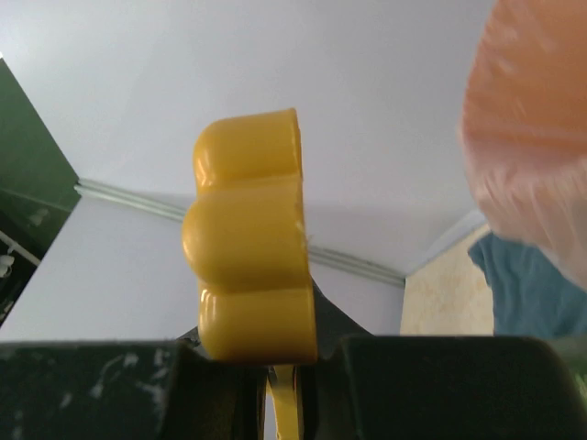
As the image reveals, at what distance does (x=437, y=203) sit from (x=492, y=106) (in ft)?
1.500

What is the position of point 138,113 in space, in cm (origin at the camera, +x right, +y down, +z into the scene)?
(-29.5, -20.9, 67.8)

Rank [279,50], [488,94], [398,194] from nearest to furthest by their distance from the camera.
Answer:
[488,94]
[279,50]
[398,194]

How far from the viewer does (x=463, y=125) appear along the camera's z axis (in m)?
0.262

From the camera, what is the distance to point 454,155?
0.574 meters

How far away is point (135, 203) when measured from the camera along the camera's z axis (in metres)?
0.953

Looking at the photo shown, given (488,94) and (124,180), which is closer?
(488,94)

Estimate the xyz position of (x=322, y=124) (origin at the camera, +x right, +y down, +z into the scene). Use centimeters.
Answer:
(4.8, -16.2, 59.1)

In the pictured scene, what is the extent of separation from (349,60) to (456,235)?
446mm

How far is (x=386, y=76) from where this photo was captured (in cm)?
47.9

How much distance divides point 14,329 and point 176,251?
1.305 ft

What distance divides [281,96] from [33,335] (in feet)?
2.558

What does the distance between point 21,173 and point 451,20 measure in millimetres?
1607

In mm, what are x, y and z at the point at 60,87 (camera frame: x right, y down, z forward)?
(-438, -254, 666)

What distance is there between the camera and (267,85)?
55.1 cm

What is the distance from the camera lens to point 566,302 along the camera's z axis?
0.399m

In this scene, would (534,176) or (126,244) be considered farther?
(126,244)

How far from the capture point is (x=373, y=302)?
0.987m

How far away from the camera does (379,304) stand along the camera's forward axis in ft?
3.231

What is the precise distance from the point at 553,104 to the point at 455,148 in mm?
312

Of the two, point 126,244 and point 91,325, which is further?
point 126,244

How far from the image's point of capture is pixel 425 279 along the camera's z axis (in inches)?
32.87

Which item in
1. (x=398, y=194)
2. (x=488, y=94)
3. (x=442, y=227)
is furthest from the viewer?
(x=442, y=227)
